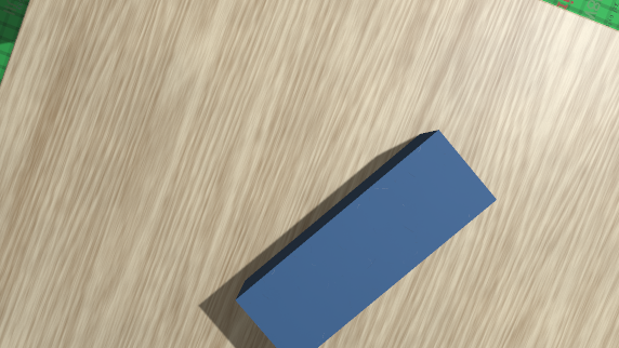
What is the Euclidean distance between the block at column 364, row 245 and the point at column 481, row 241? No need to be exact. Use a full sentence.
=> Between the block at column 364, row 245 and the point at column 481, row 241, the distance is 10 cm.
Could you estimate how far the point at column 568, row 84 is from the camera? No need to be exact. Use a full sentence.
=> In camera coordinates, the point at column 568, row 84 has a depth of 33 cm.
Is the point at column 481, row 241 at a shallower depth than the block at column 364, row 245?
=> No.
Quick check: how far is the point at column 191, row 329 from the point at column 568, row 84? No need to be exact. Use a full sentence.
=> Going straight from the point at column 191, row 329 to the point at column 568, row 84 covers 33 cm.
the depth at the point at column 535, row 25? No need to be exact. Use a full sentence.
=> The photo places the point at column 535, row 25 at a depth of 33 cm.
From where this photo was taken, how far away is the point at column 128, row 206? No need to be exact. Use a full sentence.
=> The camera is separated from the point at column 128, row 206 by 33 cm.
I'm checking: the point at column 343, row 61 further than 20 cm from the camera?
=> Yes.
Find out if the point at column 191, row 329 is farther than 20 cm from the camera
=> Yes.
